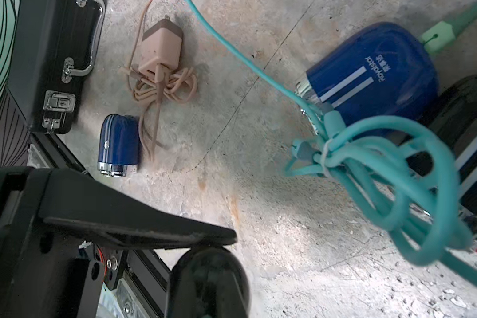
(1) The small blue shaver remains still. In the picture, must the black case at (65, 16) travel down or up to get to it?
Solution: down
(2) Does the small blue shaver have a width below 4 inches? Reply YES or NO.
Solution: YES
(3) If the small blue shaver were slid to the pink charger, which way would it move in the image, down or up?
Solution: up
(4) To bring the black case at (65, 16) to the pink charger, should the robot move it toward the left or the right side of the image?
Solution: right
